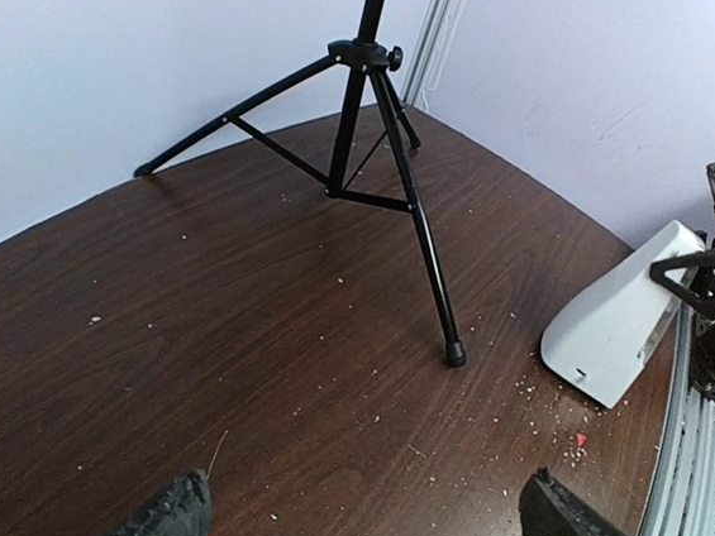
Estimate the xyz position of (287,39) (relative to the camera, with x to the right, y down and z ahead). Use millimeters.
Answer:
(-103, -338, 564)

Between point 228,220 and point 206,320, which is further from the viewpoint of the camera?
point 228,220

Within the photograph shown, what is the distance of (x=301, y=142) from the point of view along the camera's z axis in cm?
64.5

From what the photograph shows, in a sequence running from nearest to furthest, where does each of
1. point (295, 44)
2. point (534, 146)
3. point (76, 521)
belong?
point (76, 521) < point (295, 44) < point (534, 146)

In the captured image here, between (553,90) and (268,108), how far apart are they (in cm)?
53.7

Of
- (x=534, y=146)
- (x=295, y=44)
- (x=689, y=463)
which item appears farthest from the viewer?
(x=534, y=146)

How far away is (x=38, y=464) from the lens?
9.36 inches

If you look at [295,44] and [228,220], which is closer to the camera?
[228,220]

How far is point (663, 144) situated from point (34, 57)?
0.940 meters

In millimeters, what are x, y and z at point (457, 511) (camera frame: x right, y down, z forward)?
(81, 196, 298)

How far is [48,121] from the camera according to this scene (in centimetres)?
36.1

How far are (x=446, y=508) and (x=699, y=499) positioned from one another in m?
0.336

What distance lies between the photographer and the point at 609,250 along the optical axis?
655 mm

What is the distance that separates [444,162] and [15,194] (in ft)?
2.103

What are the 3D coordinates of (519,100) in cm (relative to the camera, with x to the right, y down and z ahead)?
(32.7, -34.2, 77.8)

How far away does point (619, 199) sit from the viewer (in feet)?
2.374

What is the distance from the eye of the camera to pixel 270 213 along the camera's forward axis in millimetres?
504

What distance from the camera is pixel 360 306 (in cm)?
43.3

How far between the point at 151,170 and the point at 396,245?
33.3cm

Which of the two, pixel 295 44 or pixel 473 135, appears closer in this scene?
pixel 295 44

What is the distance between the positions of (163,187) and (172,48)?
0.175 m

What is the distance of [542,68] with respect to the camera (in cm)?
71.6

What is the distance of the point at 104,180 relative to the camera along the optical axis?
463 millimetres
